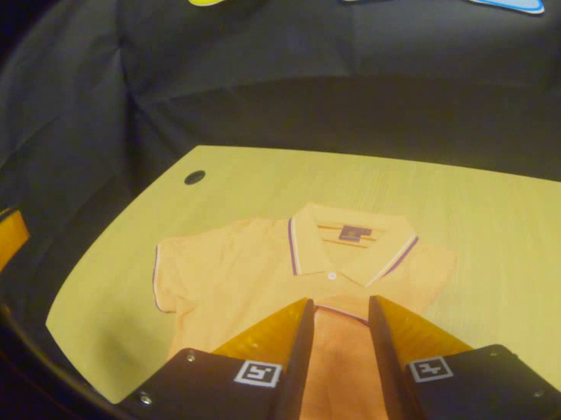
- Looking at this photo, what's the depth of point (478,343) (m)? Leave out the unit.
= 0.155
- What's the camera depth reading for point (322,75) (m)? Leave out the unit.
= 0.394
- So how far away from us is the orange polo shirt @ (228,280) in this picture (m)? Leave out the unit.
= 0.311
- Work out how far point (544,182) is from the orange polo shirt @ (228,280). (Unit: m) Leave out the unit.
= 0.591
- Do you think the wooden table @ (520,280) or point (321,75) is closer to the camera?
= wooden table @ (520,280)
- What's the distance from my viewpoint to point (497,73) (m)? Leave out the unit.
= 0.213
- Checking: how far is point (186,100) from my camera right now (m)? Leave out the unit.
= 0.577
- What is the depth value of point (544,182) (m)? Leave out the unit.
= 0.262
